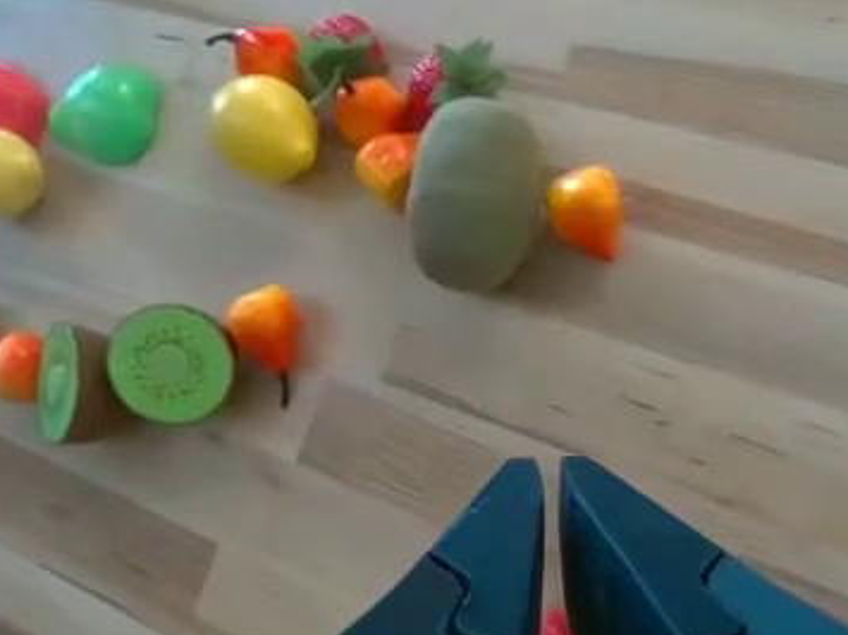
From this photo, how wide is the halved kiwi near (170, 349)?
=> about 0.049m
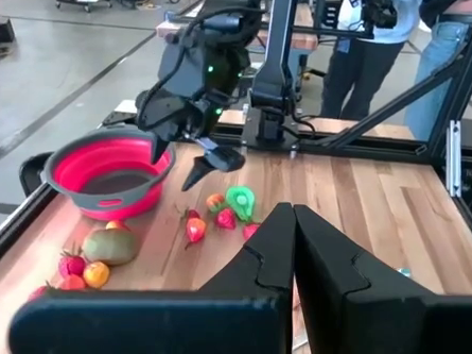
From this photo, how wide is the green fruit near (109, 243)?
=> about 0.048m
